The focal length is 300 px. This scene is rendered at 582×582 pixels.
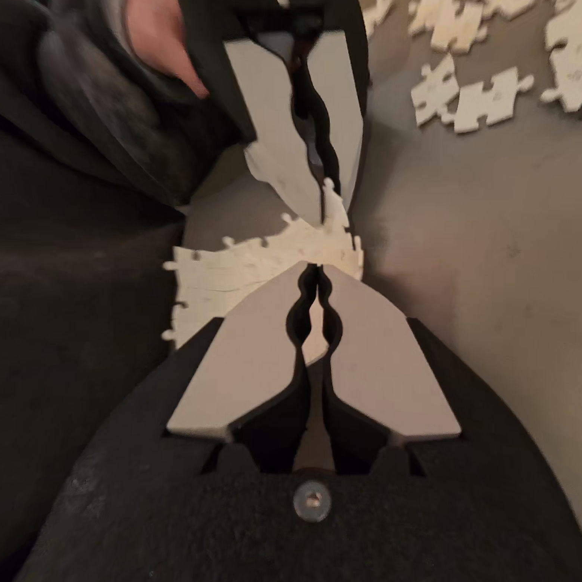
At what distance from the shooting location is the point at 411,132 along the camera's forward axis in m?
0.179

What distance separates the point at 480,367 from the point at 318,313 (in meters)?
0.086

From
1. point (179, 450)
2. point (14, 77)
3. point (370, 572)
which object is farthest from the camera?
point (14, 77)

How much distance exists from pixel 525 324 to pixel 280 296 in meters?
0.106

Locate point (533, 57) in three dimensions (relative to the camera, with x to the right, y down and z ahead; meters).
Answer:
(0.124, -0.119, 0.144)

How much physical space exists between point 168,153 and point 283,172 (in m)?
0.172

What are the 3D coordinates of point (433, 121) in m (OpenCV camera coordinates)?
(0.085, -0.100, 0.172)

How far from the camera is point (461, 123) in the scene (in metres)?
0.157

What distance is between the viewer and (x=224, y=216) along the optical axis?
28.2 centimetres

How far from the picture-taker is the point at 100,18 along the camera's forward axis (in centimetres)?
21.1

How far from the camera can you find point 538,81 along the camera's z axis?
140mm

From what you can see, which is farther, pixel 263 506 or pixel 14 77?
pixel 14 77

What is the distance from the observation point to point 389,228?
17.3 centimetres

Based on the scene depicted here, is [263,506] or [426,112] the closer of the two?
[263,506]

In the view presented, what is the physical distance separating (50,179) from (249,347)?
30.3 cm

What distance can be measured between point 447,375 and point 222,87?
151 mm

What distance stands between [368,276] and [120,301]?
22.2 cm

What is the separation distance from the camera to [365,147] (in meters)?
0.199

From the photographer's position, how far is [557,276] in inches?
4.63

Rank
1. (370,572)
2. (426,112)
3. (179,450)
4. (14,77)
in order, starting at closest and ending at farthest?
1. (370,572)
2. (179,450)
3. (426,112)
4. (14,77)

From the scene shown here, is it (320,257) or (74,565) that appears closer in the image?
(74,565)

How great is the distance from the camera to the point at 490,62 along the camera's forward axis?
0.158 metres

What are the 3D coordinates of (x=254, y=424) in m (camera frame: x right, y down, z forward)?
(-0.007, 0.029, 0.066)
